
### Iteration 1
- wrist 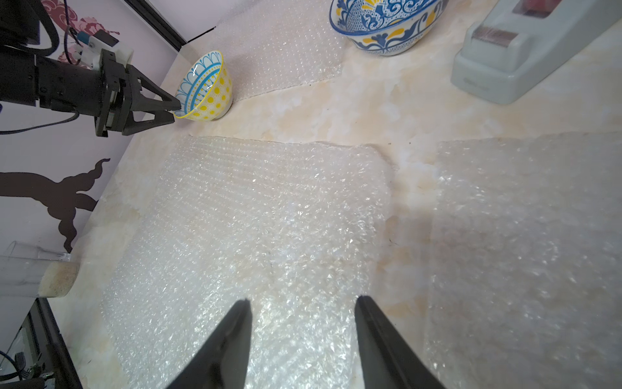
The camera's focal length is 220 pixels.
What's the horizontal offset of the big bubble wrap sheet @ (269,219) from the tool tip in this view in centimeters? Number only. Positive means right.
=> -4.1
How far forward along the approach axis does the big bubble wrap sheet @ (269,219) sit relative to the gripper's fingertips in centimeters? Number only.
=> 14.4

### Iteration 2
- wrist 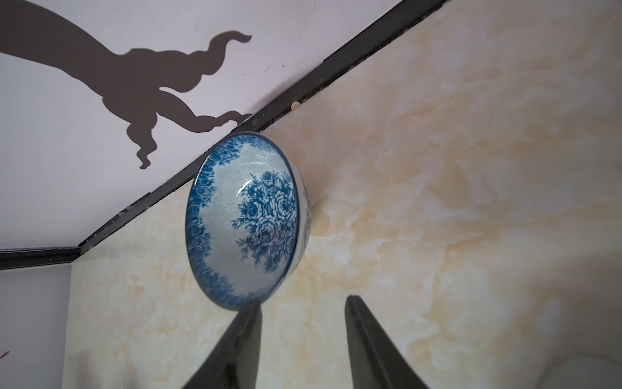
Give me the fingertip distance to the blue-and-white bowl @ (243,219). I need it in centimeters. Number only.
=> 12.6
